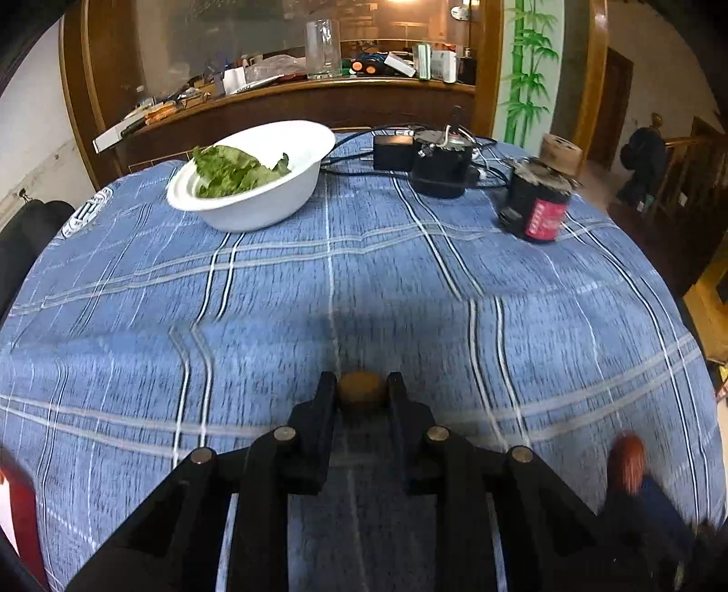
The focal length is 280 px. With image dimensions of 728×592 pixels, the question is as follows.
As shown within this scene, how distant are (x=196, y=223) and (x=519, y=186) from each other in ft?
0.892

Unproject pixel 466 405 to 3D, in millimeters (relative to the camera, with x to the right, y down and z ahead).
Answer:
(47, 43, 114)

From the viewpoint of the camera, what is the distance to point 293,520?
0.085 meters

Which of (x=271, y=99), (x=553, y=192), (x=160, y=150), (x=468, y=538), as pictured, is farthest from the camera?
(x=160, y=150)

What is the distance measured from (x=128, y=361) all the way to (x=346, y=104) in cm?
53.1

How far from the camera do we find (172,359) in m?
0.129

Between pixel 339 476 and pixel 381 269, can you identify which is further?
pixel 381 269

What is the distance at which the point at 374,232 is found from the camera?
7.60 inches

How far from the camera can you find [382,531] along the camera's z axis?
82 millimetres

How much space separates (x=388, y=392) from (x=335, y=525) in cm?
5.8

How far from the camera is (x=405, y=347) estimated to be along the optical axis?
132 mm

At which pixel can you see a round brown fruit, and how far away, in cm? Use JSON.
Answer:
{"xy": [362, 390], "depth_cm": 10.4}

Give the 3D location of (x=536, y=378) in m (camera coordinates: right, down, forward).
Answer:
(0.088, 0.035, 0.118)

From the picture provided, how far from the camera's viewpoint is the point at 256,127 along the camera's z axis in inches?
8.64

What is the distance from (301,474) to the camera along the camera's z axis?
0.064 metres

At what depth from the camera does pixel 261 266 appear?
0.574 ft

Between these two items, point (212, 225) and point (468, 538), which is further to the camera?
point (212, 225)

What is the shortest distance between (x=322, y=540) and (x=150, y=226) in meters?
0.307
